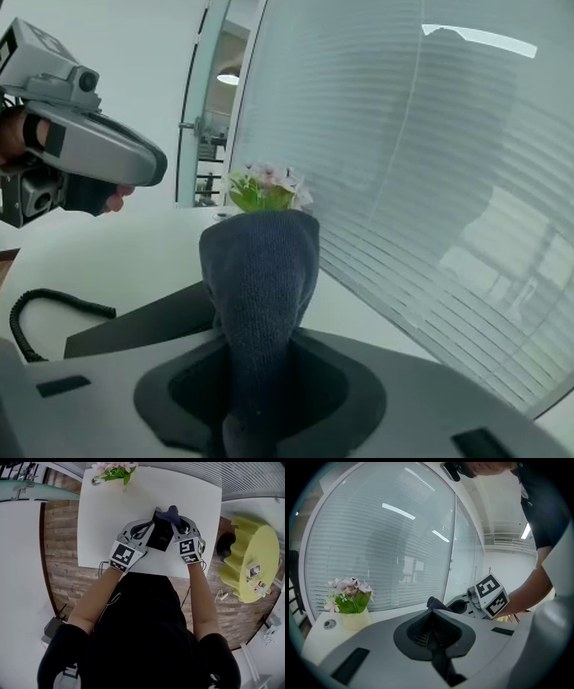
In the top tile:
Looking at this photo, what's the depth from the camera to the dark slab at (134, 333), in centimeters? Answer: 11.3
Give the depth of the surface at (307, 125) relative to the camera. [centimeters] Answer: 42.0
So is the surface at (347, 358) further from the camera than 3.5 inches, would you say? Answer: Nope.
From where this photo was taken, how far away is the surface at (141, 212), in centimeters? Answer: 41.2
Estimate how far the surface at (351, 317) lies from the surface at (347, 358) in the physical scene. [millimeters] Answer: 282
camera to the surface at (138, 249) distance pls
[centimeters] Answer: 28.8
